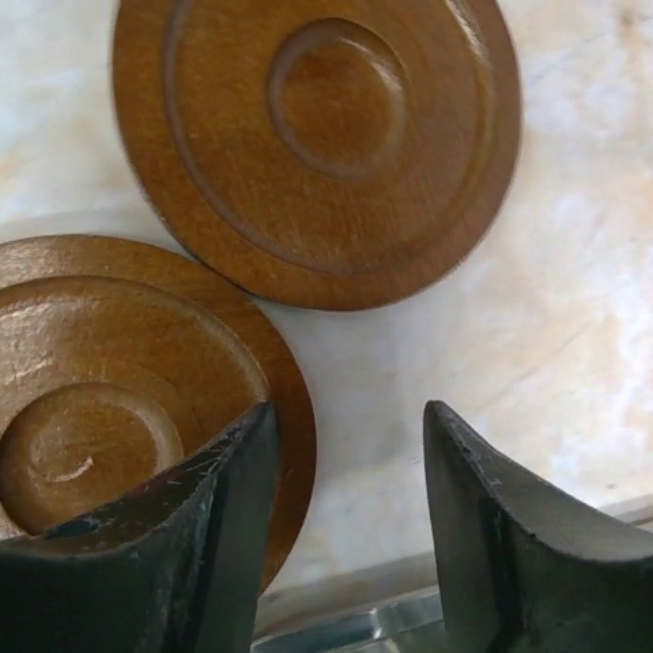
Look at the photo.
Is the gripper lined up with the brown coaster @ (319, 114) to within 0.9 inches?
[1] Yes
[2] No
Answer:
2
Measured only along the gripper's pointing direction, how far away from the fingertips is the brown coaster @ (319, 114)?
[1] 1.6 inches
[2] 2.3 inches
[3] 3.3 inches
Answer:
2
